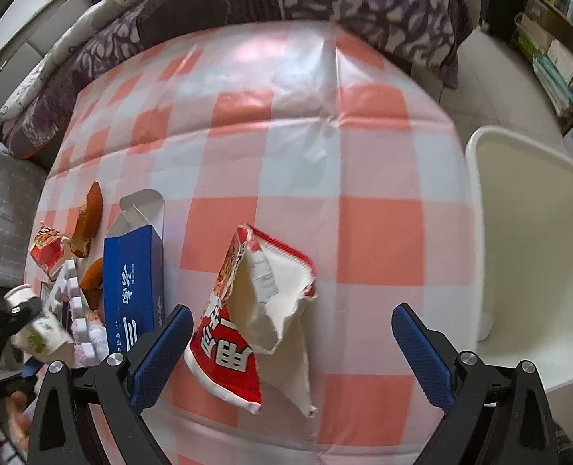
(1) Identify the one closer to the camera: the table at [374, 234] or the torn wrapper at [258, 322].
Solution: The closer one is the torn wrapper.
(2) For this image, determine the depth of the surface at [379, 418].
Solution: Approximately 4.5 inches.
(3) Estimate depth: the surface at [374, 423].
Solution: 4.5 inches.
